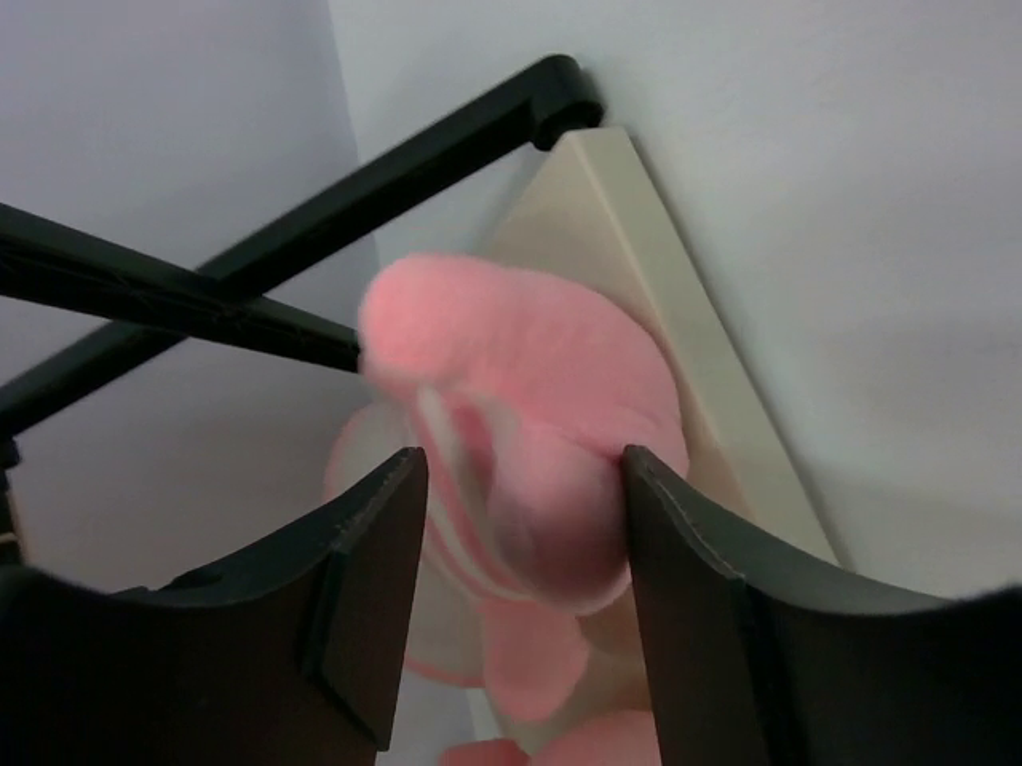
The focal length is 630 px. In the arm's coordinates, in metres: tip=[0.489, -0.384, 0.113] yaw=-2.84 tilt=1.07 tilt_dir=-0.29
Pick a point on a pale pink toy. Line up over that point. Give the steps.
Pale pink toy: at (511, 369)
Where the gripper would land: (523, 464)
Error right in the picture ≈ -0.008 m
Error up in the picture ≈ 0.021 m
Picture right, in the arm's axes = (cos(yaw), sin(yaw)) = (cos(-2.84), sin(-2.84)) = (-0.955, -0.297)
Picture up, in the arm's axes = (-sin(yaw), cos(yaw)) = (0.297, -0.955)
Move = error right × picture right + error up × picture up = -0.008 × (-0.955, -0.297) + 0.021 × (0.297, -0.955) = (0.014, -0.018) m
Target = tip + move = (0.489, -0.384) + (0.014, -0.018) = (0.503, -0.402) m
Length of the move = √(0.014² + (-0.018)²) = 0.023 m
Lined up before the move (within 0.02 m)? 0.023 ≥ 0.02, so no
